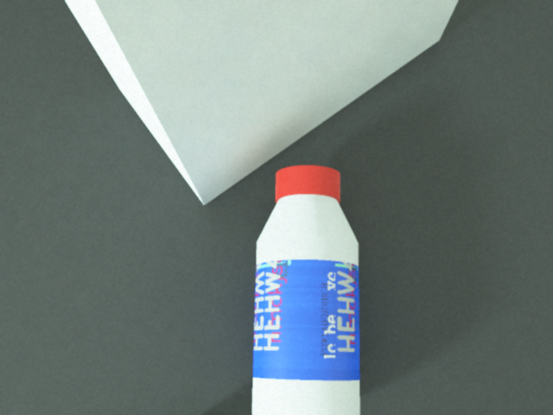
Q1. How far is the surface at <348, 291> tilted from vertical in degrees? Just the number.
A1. 41

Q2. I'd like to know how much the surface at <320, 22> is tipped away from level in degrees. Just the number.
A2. 90

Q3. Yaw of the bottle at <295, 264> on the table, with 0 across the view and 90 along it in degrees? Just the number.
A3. 89

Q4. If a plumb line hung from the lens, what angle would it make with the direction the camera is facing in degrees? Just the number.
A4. 14

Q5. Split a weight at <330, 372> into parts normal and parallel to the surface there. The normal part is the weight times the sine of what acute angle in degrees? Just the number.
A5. 67

